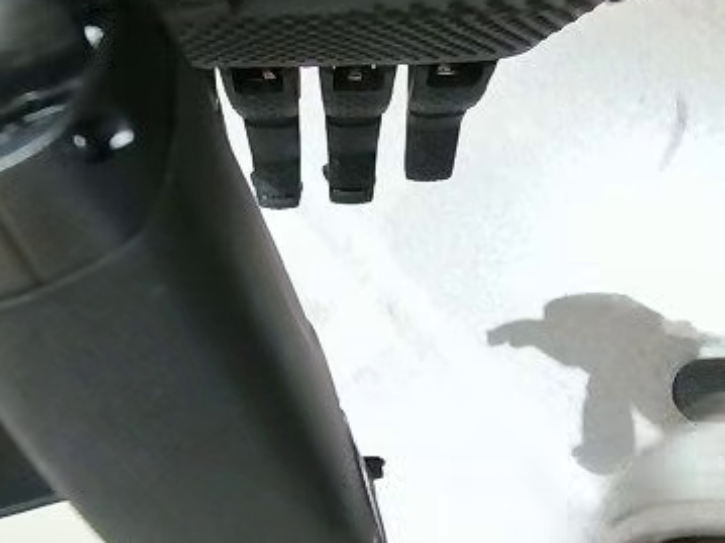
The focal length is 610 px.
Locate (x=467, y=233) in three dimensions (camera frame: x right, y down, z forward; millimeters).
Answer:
(109, -40, 655)

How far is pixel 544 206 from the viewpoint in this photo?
628 millimetres

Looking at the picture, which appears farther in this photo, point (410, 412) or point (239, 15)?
point (410, 412)

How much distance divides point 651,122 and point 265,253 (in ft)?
2.020

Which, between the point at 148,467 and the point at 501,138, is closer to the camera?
the point at 148,467

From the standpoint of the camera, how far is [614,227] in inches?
23.62

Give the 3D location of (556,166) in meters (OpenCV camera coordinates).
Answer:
(0.189, -0.103, 0.629)

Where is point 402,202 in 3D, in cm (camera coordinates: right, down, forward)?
(4.4, -7.7, 69.1)

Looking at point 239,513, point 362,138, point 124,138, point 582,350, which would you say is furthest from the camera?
point 582,350

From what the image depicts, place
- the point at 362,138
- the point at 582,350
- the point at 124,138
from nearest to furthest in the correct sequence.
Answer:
1. the point at 124,138
2. the point at 362,138
3. the point at 582,350

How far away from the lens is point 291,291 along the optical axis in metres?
0.077

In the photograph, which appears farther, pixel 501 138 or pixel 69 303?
pixel 501 138

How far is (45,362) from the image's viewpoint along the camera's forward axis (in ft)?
0.185

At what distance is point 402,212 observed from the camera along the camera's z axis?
0.689 m

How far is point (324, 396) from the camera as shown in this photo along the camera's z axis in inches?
3.14

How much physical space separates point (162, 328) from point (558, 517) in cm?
59.8

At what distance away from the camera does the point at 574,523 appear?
56.9 cm

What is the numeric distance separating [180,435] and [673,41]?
0.662 metres

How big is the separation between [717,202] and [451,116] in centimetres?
50.9

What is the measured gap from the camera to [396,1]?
6.9 cm

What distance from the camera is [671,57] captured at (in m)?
0.605

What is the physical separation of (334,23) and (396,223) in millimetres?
612

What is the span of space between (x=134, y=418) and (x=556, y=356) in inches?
22.92
